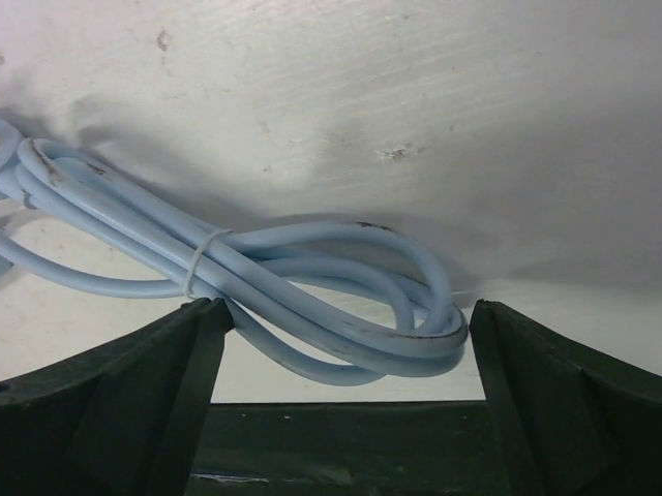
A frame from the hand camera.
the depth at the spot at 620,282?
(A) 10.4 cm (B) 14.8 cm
(B) 14.8 cm
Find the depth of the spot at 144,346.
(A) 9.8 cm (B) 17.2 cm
(A) 9.8 cm
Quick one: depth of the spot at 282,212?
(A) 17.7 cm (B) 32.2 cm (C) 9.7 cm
(A) 17.7 cm
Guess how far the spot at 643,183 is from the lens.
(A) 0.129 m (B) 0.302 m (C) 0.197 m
(A) 0.129 m
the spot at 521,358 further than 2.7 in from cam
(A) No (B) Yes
(B) Yes
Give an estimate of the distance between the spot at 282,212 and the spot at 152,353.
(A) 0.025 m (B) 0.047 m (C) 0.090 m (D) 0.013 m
(C) 0.090 m
